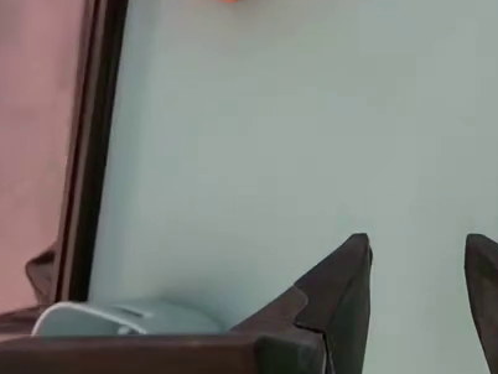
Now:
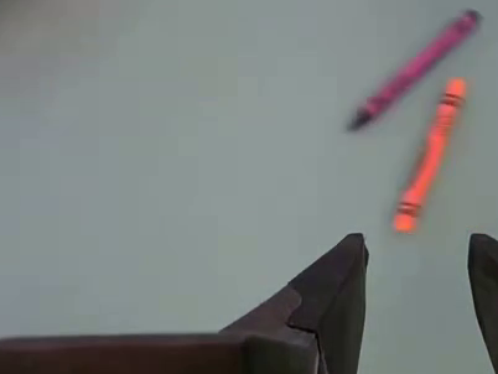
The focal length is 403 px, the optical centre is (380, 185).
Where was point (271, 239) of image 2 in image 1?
out of view
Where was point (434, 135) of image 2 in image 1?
out of view
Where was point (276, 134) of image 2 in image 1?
out of view
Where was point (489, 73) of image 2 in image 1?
out of view
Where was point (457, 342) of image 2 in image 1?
out of view
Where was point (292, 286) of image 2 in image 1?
on the gripper
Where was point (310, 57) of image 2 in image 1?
out of view
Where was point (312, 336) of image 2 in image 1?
on the gripper
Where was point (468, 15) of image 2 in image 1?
out of view
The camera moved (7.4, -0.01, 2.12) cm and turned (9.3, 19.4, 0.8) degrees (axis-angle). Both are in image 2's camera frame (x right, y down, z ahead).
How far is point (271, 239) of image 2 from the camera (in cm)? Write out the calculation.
In image 1: out of view, so can't triangulate
Estimated depth ≈ 20.8 cm
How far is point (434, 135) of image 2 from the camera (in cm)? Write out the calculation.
In image 1: out of view, so can't triangulate
Estimated depth ≈ 22.1 cm
